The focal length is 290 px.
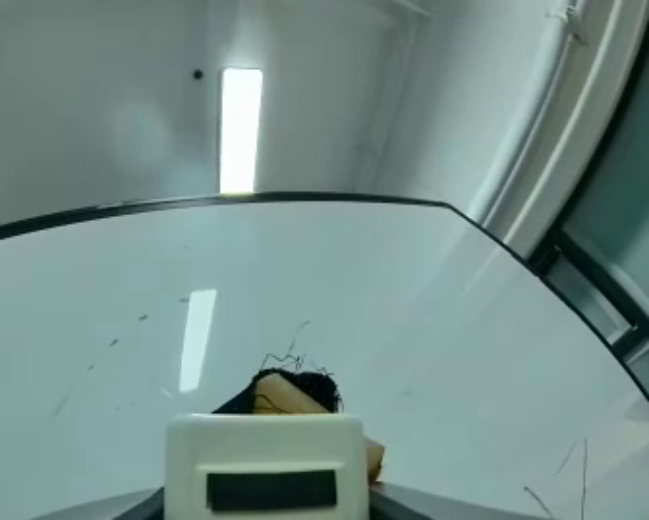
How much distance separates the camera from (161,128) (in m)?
1.410

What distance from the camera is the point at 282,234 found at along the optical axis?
271mm

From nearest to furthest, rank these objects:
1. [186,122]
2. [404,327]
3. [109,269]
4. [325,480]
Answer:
1. [325,480]
2. [109,269]
3. [404,327]
4. [186,122]

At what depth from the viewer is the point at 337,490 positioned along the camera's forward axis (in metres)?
0.067

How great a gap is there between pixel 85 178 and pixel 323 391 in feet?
5.840

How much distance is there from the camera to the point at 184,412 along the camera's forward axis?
103 millimetres

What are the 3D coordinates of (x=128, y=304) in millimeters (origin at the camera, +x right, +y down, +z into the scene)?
(-112, 20, 144)

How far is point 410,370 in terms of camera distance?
177 millimetres

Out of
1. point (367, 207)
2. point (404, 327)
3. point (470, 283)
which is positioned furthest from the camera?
point (367, 207)

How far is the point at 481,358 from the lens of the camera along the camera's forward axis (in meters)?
0.219

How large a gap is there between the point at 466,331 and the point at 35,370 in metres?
0.301

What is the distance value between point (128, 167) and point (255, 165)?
0.692 meters

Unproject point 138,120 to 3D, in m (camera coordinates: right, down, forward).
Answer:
(-0.883, -0.772, 1.314)

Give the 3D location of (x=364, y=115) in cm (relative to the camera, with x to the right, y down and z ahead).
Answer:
(32.3, -110.5, 230.4)

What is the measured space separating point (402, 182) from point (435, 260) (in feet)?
7.232

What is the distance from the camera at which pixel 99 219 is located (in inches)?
8.29

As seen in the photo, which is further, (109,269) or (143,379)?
(109,269)

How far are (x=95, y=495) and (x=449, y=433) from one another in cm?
17.8

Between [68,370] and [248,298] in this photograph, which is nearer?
[68,370]

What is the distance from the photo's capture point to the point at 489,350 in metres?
0.232

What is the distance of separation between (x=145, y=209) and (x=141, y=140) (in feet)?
4.922

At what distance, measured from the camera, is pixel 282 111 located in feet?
6.307

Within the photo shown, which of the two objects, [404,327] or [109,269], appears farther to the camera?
[404,327]
